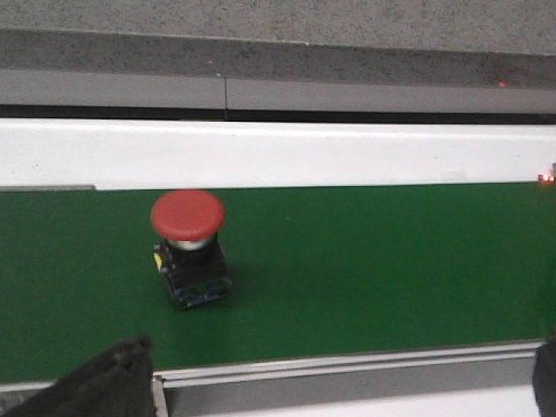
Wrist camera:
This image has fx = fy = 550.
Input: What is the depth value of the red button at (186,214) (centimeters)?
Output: 30.6 cm.
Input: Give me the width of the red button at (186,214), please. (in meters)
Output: About 0.038 m.
